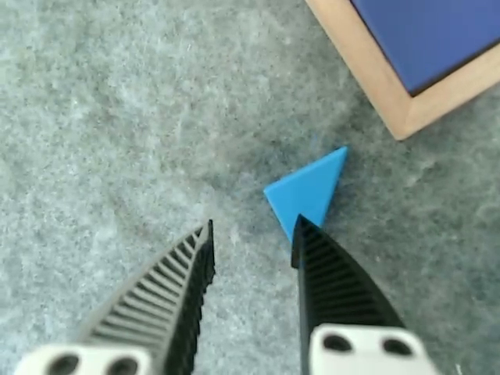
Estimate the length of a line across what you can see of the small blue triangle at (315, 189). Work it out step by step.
Actual span ≈ 1.8 cm
Edges: (304, 167), (326, 211)
Span in pixels = √((326 − 304)² + (211 − 167)²) = 49 px
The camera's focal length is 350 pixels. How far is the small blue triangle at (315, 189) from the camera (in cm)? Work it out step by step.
Depth = focal length × actual span ÷ span in pixels = 350 × 1.8 ÷ 49 = 12.9 cm
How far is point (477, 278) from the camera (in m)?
0.134
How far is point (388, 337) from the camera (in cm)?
7.5
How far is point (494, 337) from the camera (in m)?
0.135
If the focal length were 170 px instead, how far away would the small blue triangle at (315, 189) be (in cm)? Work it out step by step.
Depth = focal length × actual span ÷ span in pixels = 170 × 1.8 ÷ 49 = 6.2 cm
